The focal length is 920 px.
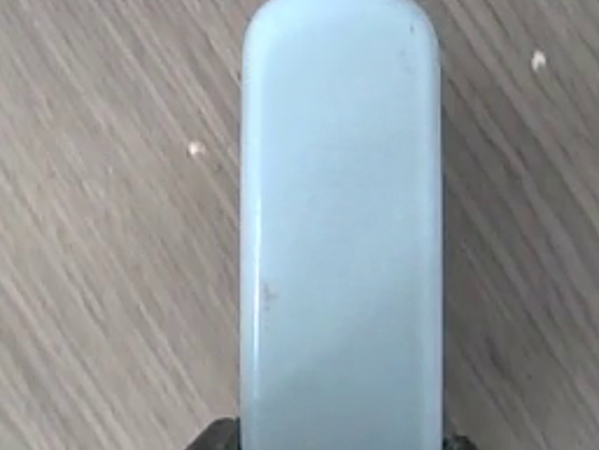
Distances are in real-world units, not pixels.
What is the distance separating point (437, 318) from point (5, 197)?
113mm

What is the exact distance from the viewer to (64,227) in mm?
197

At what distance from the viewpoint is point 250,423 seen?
0.403 feet

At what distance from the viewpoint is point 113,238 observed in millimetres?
196

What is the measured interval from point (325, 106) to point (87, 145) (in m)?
0.088

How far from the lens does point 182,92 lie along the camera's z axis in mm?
196

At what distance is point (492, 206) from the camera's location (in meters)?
0.187

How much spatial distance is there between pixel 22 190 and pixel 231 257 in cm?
4.7

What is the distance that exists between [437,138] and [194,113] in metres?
0.082

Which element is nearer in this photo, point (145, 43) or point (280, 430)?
point (280, 430)

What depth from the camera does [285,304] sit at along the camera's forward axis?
0.403ft

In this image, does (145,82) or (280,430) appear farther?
(145,82)

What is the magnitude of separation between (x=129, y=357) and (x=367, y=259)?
88 millimetres

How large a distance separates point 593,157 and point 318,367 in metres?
0.092

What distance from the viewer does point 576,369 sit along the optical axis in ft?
0.598

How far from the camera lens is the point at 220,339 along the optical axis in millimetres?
192

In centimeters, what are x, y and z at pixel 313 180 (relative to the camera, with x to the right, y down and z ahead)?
(0.2, -0.6, 12.4)

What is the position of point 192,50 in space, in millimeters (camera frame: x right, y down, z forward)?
(-22, -36, 197)

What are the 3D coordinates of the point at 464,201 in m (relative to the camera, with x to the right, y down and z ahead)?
(0.034, -0.005, 0.188)

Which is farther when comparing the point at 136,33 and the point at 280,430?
the point at 136,33

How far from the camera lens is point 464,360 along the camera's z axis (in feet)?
0.608
